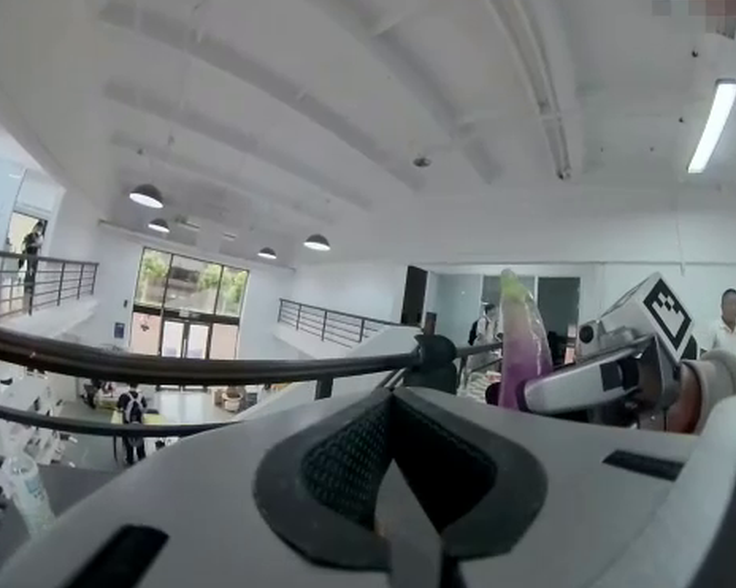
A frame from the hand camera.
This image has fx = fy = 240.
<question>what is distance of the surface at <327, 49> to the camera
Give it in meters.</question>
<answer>The surface at <327, 49> sits about 1.97 m away.</answer>
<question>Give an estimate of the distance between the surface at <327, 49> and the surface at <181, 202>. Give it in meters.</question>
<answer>Roughly 6.11 m.</answer>
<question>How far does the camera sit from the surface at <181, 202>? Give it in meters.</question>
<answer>The camera is 5.66 m from the surface at <181, 202>.</answer>
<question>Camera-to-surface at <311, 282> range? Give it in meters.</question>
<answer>About 7.21 m.</answer>
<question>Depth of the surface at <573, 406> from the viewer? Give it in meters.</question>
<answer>Depth: 0.11 m.</answer>
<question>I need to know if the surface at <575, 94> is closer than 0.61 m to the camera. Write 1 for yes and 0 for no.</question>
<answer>0</answer>
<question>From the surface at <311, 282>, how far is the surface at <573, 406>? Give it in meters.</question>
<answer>I'd say 7.35 m.</answer>
